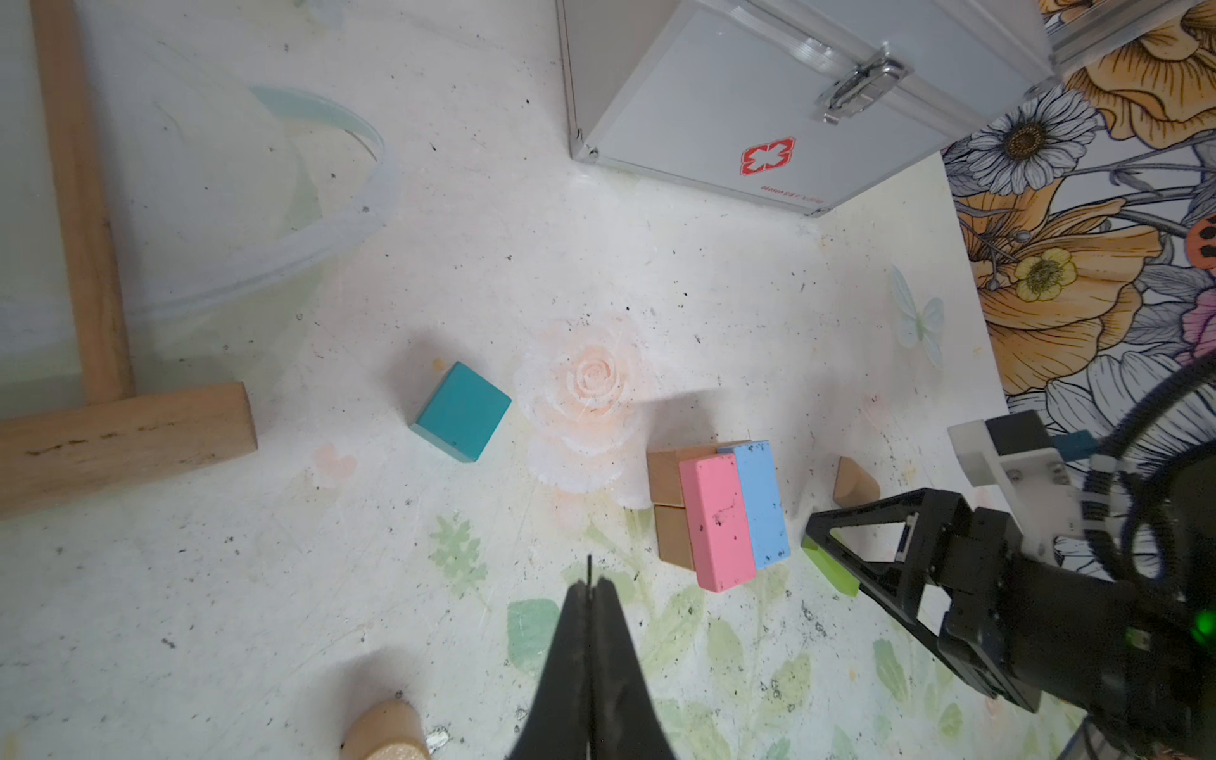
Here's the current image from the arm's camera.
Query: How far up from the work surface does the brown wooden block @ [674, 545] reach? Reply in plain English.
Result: It stands 0.025 m high.
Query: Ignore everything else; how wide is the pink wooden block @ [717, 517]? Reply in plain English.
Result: About 0.032 m across.
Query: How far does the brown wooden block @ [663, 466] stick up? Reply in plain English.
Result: I'd say 0.030 m.
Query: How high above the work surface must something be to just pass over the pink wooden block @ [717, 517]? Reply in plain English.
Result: It reaches 0.045 m.
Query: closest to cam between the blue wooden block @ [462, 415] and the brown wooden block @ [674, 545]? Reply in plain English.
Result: The blue wooden block is nearer.
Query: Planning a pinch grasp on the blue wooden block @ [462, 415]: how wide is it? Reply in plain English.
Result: I'd estimate 0.029 m.
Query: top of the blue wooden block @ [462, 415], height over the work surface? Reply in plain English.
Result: It reaches 0.030 m.
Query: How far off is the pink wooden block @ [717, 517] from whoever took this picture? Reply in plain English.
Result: Its depth is about 0.218 m.
